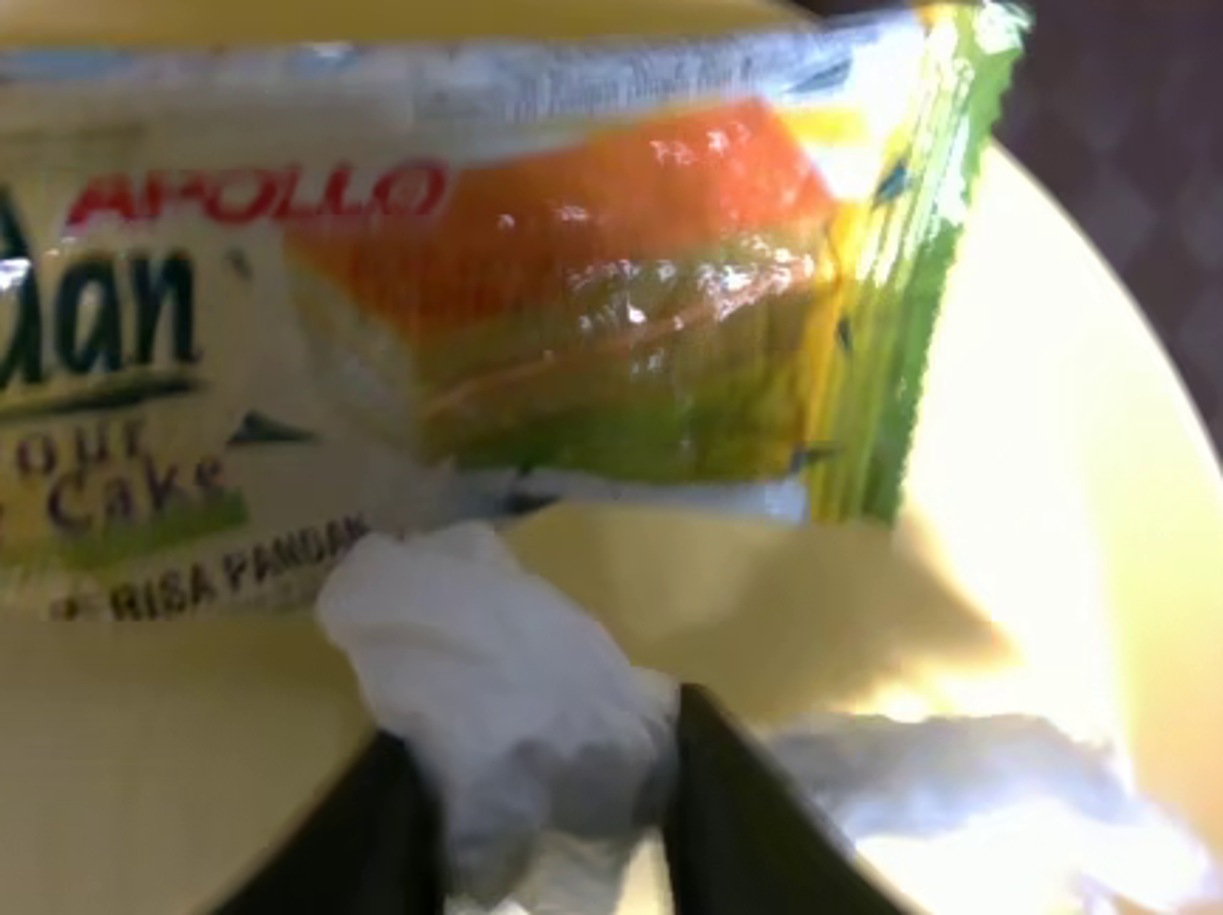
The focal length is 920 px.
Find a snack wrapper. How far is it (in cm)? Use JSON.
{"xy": [117, 323], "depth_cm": 8.7}
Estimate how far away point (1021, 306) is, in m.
0.11
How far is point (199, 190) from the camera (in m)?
0.09
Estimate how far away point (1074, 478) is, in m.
0.11
